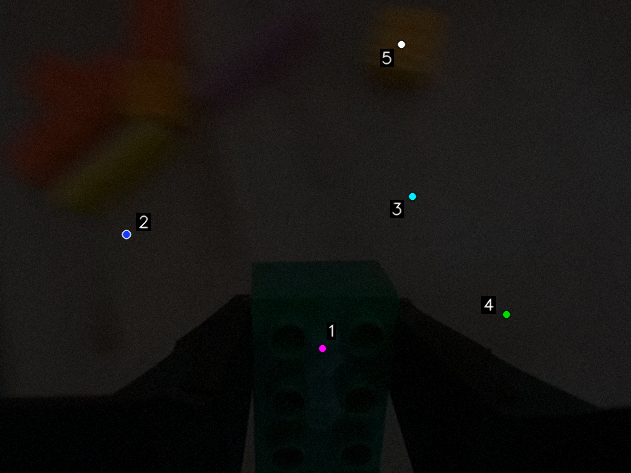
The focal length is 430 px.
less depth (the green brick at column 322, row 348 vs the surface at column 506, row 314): the green brick at column 322, row 348
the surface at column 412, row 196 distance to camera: 22.1 centimetres
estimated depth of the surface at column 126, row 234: 25.4 centimetres
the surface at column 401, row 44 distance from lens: 21.2 centimetres
